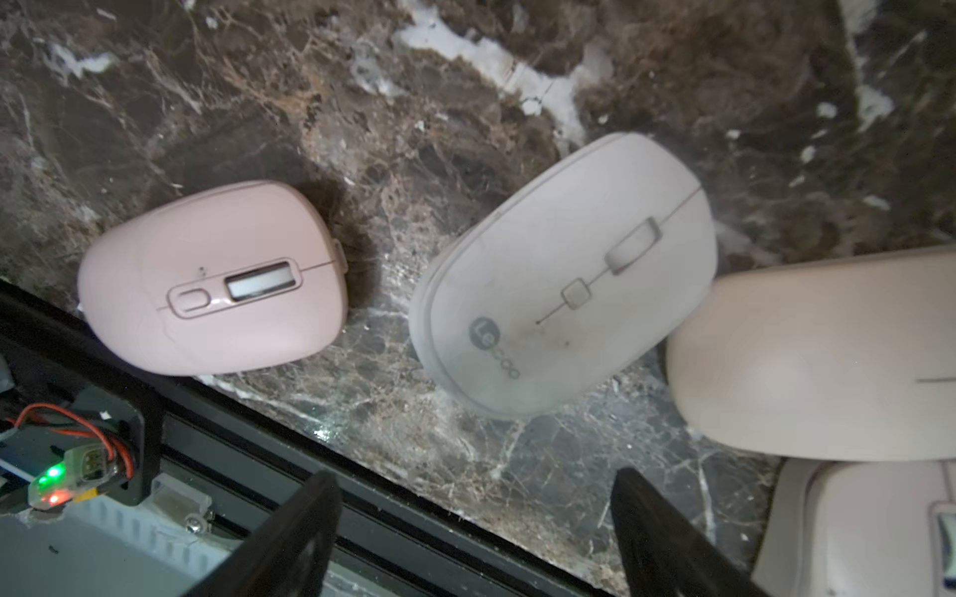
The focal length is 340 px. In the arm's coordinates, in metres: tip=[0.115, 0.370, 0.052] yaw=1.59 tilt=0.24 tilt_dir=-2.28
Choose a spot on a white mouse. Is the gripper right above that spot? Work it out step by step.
White mouse: at (563, 279)
Going straight down, the gripper lands at: (497, 398)
Error right in the picture ≈ 0.020 m
Error up in the picture ≈ 0.054 m
Picture right, in the arm's axes = (cos(yaw), sin(yaw)) = (cos(1.59), sin(1.59)) = (-0.019, 1.000)
Picture up, in the arm's axes = (-sin(yaw), cos(yaw)) = (-1.000, -0.019)
Move = error right × picture right + error up × picture up = 0.020 × (-0.019, 1.000) + 0.054 × (-1.000, -0.019) = (-0.054, 0.019) m
Goal = tip + move = (0.115, 0.370) + (-0.054, 0.019) = (0.061, 0.389) m
Distance to move = √((-0.054)² + 0.019²) = 0.057 m
Lined up (within 0.02 m)? 0.057 ≥ 0.02, so no
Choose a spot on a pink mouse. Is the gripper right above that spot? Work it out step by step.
Pink mouse: at (212, 279)
Going straight down, the gripper lands at: (497, 398)
Error right in the picture ≈ -0.085 m
Error up in the picture ≈ 0.051 m
Picture right, in the arm's axes = (cos(yaw), sin(yaw)) = (cos(1.59), sin(1.59)) = (-0.019, 1.000)
Picture up, in the arm's axes = (-sin(yaw), cos(yaw)) = (-1.000, -0.019)
Move = error right × picture right + error up × picture up = -0.085 × (-0.019, 1.000) + 0.051 × (-1.000, -0.019) = (-0.049, -0.086) m
Goal = tip + move = (0.115, 0.370) + (-0.049, -0.086) = (0.066, 0.284) m
Distance to move = √((-0.049)² + (-0.086)²) = 0.099 m
Lined up (within 0.02 m)? 0.099 ≥ 0.02, so no
